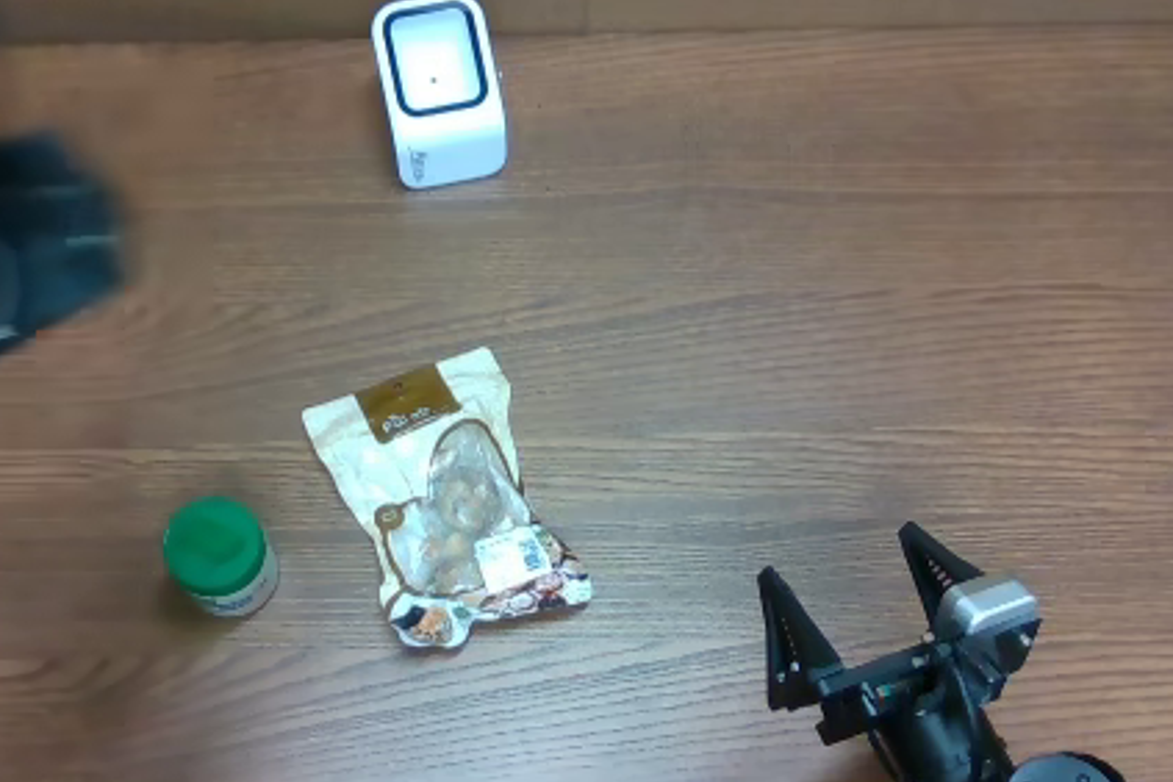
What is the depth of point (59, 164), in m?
0.480
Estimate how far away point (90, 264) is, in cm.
46.7
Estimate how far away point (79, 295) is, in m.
0.466
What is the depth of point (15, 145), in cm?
45.7
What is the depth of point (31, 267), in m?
0.464
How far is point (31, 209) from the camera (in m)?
0.458
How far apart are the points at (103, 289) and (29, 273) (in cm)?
3.1
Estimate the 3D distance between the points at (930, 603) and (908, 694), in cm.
10.2
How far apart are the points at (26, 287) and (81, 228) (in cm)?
3.2
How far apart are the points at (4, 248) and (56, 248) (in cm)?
1.9
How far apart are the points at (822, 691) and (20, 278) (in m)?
0.456
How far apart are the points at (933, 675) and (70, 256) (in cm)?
49.1
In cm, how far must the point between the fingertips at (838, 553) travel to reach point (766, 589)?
5.2
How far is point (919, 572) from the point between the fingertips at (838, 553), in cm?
5.5
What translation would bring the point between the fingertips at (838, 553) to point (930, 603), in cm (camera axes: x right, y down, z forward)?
5.8, 3.1, 1.1
